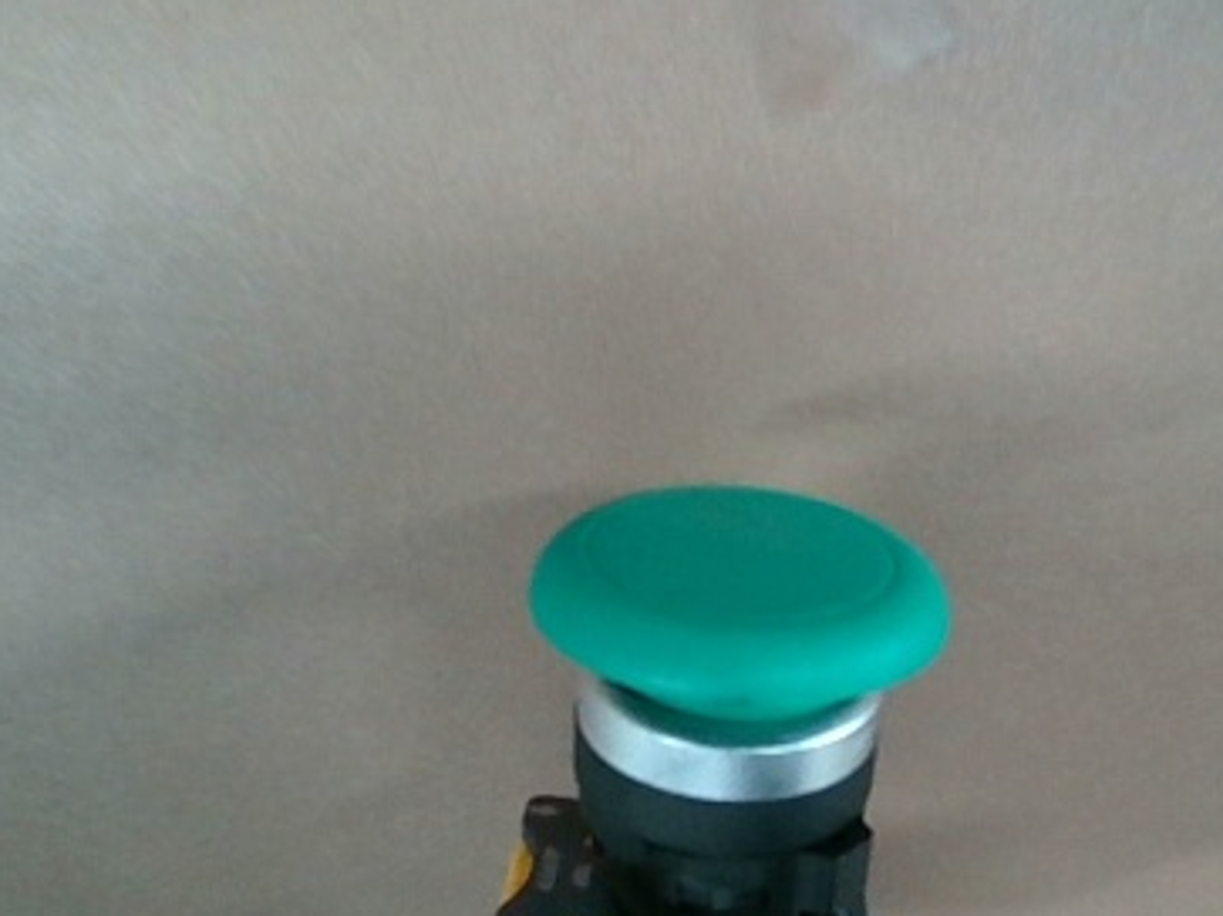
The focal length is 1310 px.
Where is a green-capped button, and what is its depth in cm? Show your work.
Position in the image: (722, 604)
Edges: (534, 581), (949, 627)
Size in the image = √((949 − 534)² + (627 − 581)²) = 418 px
Real size ≈ 4.3 cm
Distance = focal length × real size / size in the image = 1310 × 4.3 / 418 = 13.5 cm
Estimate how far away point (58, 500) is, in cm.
16.3
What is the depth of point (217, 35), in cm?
14.8
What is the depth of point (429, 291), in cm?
15.8
